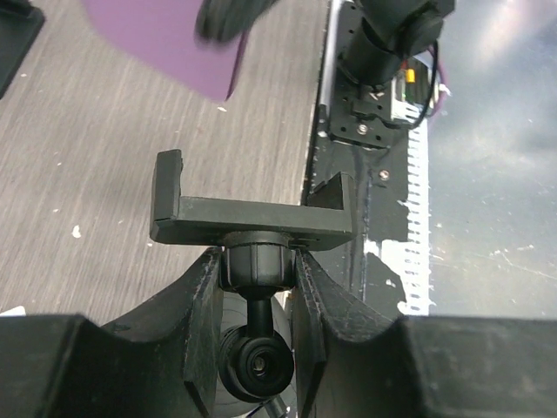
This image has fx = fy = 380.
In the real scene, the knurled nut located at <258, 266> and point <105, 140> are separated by 29.2 cm, point to point.
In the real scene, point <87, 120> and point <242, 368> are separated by 32.4 cm, point to point.
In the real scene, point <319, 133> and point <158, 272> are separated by 21.8 cm, point to point.
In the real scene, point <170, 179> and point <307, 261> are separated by 5.2 cm, point to point.
